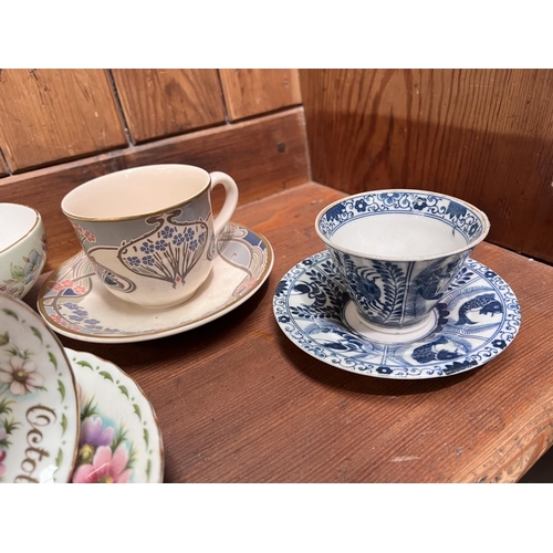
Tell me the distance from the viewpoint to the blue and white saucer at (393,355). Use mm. Measured from the camera, the blue and white saucer at (393,355) is 331 millimetres away.
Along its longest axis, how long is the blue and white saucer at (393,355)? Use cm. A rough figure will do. Judging from the image, the blue and white saucer at (393,355) is about 13 centimetres long.
